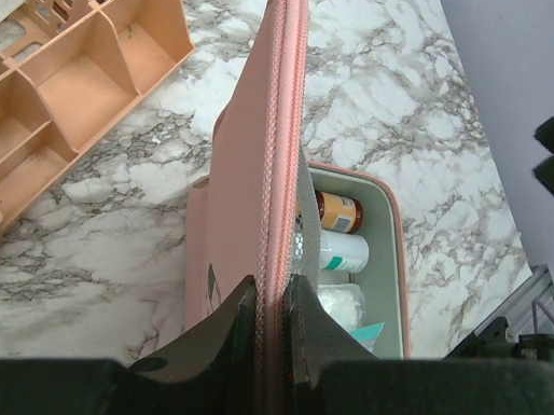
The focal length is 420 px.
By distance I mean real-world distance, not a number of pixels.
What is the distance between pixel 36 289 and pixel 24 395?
0.360 m

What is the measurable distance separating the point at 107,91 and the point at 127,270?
160 mm

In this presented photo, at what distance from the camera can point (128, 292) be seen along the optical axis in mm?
380

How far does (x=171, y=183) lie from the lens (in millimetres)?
427

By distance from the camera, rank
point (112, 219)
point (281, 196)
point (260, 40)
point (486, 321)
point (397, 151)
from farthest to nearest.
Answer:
1. point (486, 321)
2. point (397, 151)
3. point (112, 219)
4. point (260, 40)
5. point (281, 196)

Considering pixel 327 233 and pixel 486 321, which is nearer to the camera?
pixel 327 233

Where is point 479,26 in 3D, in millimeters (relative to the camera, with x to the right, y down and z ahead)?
(384, -343, 801)

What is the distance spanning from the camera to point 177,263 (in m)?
0.412

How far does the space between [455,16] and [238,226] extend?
0.848 metres

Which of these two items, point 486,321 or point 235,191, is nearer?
point 235,191

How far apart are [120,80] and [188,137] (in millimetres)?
89

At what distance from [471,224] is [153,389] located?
758mm

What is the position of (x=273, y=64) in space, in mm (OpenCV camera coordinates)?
(-1, -47, 141)

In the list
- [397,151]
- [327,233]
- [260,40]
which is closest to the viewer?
[260,40]

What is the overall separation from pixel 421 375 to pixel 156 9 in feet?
1.468

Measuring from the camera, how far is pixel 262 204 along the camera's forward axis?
0.129 m

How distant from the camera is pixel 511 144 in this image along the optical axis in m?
0.806

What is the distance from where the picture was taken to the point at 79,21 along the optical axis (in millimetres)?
319

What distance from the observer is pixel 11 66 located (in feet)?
0.939

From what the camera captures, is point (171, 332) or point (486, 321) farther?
point (486, 321)

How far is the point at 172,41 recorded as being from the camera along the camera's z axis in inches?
17.08

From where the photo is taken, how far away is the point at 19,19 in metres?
0.374

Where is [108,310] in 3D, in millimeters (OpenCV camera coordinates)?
(-147, 90, 367)
